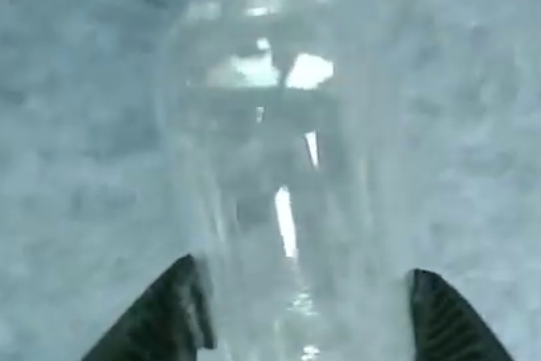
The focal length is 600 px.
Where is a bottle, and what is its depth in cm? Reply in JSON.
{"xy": [265, 87], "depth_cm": 13.3}
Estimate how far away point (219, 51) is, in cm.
13.3
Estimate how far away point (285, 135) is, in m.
0.138
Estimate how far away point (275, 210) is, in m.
0.144
